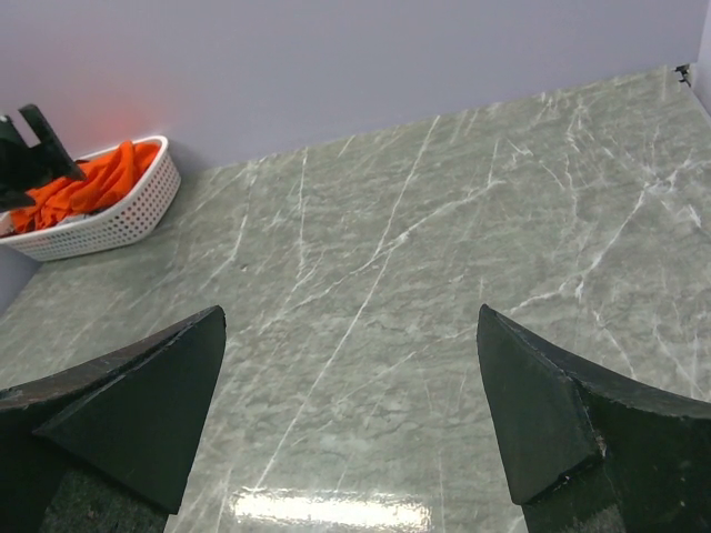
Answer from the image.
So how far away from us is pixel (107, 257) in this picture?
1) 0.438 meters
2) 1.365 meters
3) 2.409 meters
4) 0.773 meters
4
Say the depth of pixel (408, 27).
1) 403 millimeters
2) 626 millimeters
2
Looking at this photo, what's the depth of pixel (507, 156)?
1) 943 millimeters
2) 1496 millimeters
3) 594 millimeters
3
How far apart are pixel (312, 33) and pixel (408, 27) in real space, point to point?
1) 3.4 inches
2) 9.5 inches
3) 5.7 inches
3
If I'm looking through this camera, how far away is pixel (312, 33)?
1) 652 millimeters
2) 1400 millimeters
1
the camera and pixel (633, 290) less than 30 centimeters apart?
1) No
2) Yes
1
